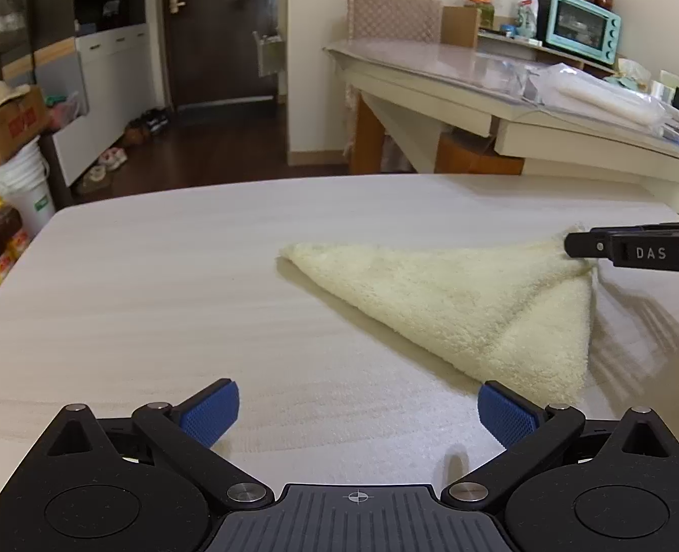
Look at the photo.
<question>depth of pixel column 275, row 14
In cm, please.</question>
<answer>250.5 centimeters</answer>
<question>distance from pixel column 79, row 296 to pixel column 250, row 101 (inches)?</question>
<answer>121.4 inches</answer>
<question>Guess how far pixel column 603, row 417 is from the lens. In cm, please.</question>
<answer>15.8 centimeters</answer>
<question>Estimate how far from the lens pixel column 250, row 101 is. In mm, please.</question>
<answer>2880 millimeters</answer>
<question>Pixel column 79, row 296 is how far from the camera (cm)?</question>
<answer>23.0 centimeters</answer>
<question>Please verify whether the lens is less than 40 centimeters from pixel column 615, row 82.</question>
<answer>no</answer>
